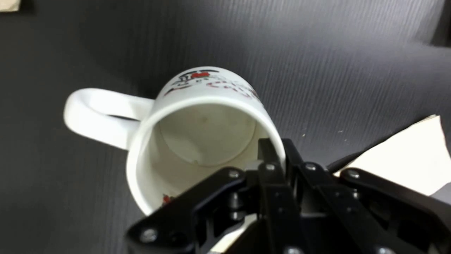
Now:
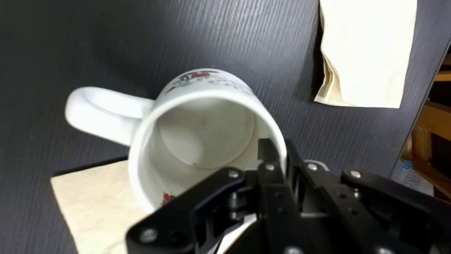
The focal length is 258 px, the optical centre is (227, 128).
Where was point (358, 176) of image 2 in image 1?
on the gripper
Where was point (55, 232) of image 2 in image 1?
hidden
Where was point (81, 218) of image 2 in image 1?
hidden
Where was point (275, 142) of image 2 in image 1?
moved
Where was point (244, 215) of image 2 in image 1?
on the gripper
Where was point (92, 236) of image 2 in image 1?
hidden
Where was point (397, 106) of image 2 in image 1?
out of view
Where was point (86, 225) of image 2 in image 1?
hidden
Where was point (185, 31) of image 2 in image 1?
out of view
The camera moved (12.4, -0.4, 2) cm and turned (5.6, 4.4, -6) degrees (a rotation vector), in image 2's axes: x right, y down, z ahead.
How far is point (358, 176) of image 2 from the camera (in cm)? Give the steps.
Match in image 1: it moves with the camera, so can't triangulate
Depth by eye ~ 11.8 cm
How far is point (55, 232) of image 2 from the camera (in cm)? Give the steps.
Match in image 1: hidden, so can't triangulate
Depth by eye ~ 24.5 cm
